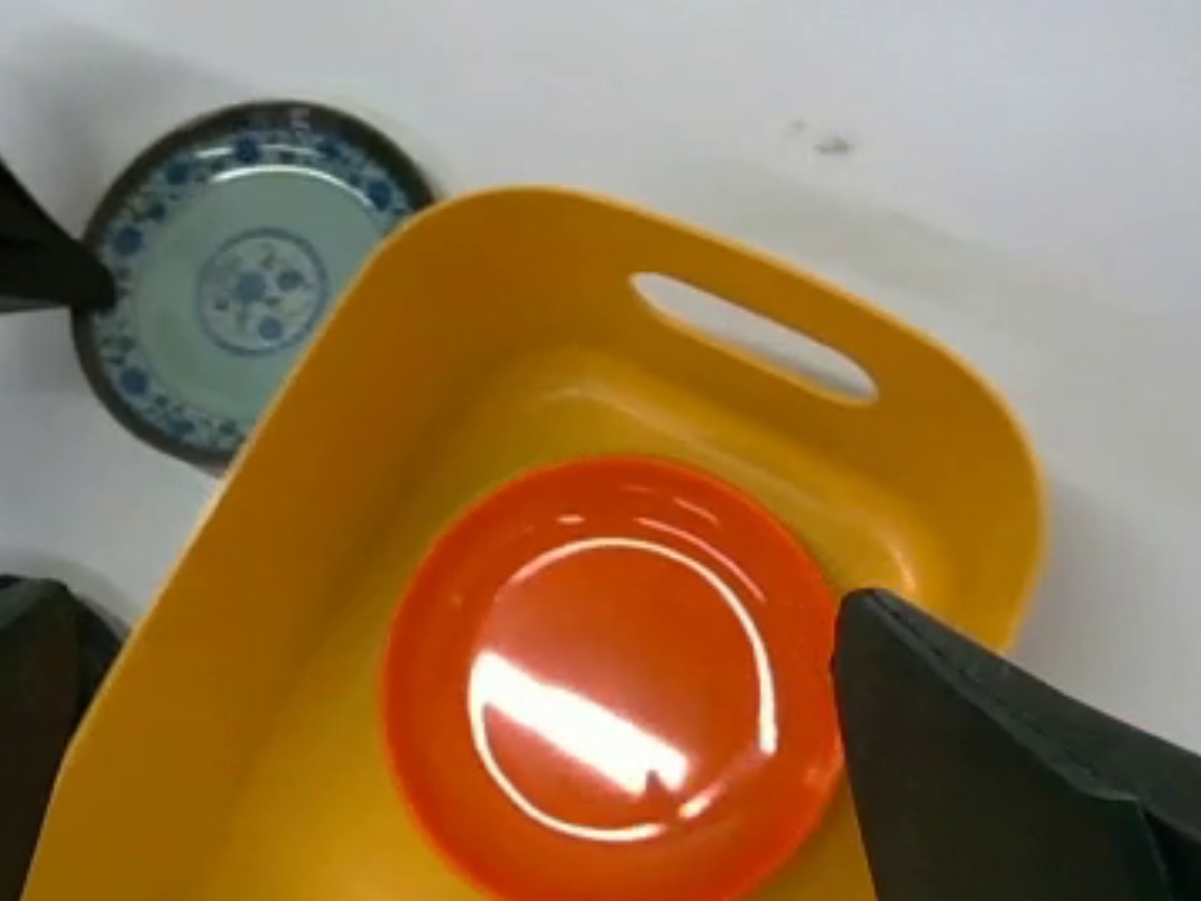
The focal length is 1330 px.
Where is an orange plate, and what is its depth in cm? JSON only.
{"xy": [610, 714], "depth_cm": 42.9}
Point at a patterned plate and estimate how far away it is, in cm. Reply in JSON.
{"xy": [250, 216], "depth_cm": 53.2}
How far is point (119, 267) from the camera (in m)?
0.535
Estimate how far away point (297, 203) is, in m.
0.528
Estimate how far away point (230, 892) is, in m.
0.452
